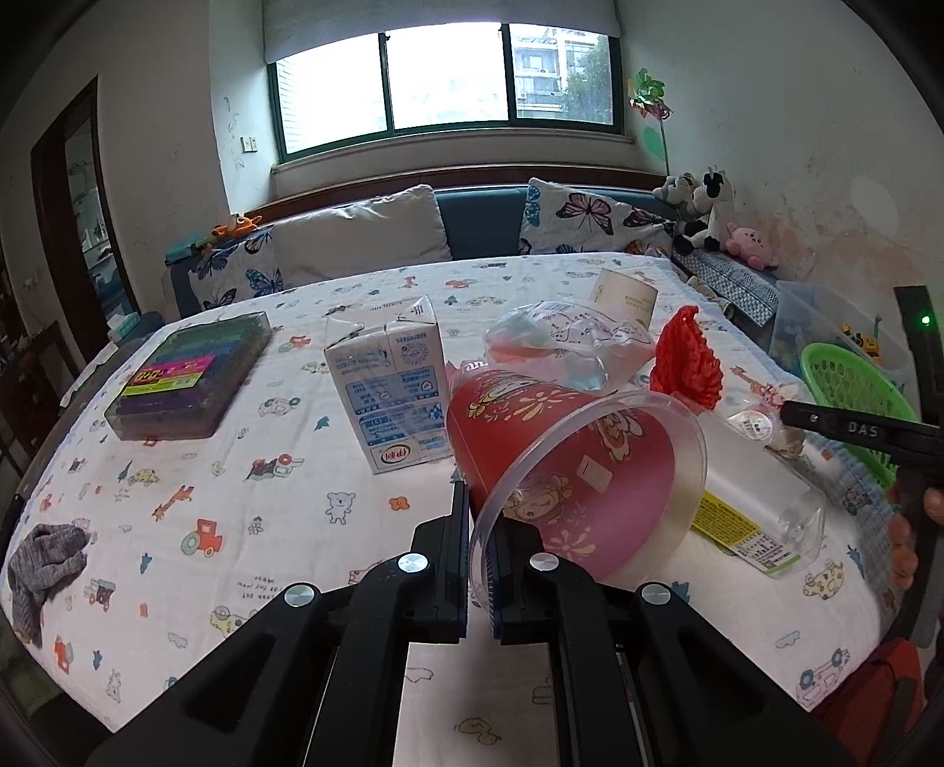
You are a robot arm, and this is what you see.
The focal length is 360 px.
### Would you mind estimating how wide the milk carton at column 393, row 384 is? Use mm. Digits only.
62

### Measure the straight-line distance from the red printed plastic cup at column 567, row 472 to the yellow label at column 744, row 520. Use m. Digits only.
0.111

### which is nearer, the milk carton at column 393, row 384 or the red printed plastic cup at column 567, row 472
red printed plastic cup

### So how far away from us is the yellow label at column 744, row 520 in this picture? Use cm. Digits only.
14.4

